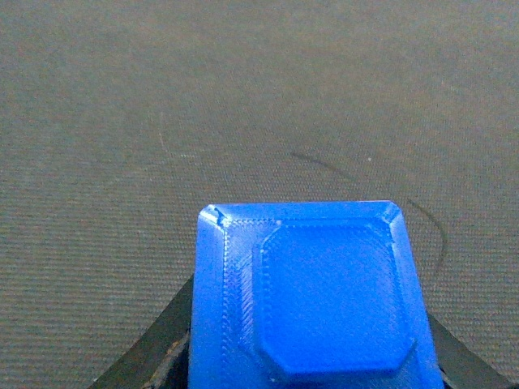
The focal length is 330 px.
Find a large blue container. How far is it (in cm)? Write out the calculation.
Pixel: (306, 295)
Opposite edges: (194, 294), (421, 294)
Span in pixels = 421 - 194 = 227 px
Real span ≈ 4.5 cm
Depth = focal length × real span / span in pixels = 330 × 4.5 / 227 = 6.5 cm
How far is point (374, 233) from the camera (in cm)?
6.7
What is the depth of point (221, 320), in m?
0.062
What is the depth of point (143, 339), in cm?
6.7
